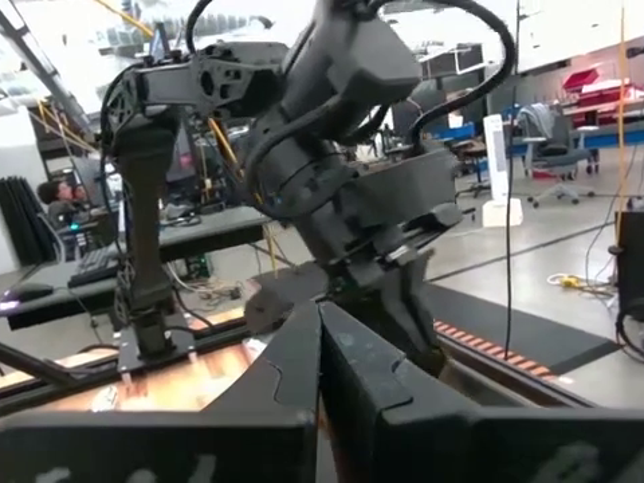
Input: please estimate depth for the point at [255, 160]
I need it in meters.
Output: Depth: 0.300 m.
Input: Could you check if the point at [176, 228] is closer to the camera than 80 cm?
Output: no
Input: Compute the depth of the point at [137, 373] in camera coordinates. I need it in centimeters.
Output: Its depth is about 66.2 cm.
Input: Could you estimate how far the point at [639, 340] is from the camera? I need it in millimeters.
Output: Looks like 2088 mm.
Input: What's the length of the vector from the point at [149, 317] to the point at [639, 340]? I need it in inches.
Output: ~88.0 in
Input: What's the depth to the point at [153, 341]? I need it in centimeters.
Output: Estimated at 68.9 cm.
